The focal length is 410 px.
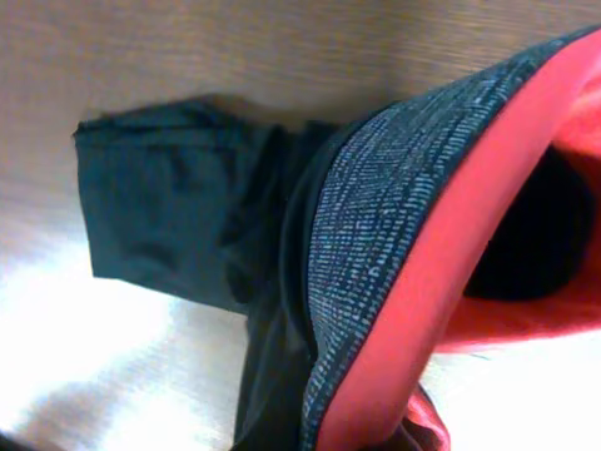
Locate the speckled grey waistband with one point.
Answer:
[403, 214]

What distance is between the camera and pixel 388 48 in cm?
28.2

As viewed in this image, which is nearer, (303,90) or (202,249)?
(303,90)

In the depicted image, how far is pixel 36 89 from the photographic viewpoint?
1.335 feet

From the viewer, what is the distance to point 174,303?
0.39 metres

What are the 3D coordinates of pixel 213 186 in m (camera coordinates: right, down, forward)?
(-0.069, -0.032, 0.331)

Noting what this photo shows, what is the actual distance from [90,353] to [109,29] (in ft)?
1.07

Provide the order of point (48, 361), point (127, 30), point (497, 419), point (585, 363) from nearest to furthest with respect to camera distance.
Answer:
point (585, 363) → point (497, 419) → point (127, 30) → point (48, 361)

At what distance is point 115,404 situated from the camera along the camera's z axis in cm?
44.9

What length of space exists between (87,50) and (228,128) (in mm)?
166

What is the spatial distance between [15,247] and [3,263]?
0.03 meters

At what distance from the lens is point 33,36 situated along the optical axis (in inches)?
15.62

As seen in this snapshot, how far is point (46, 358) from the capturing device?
47.6cm

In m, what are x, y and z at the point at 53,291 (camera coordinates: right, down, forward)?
(-0.266, 0.071, 0.452)

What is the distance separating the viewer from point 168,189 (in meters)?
0.35

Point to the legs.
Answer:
(165, 214)

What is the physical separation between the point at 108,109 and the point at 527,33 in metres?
0.35

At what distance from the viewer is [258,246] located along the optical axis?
1.062 ft

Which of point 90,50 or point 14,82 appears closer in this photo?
point 90,50
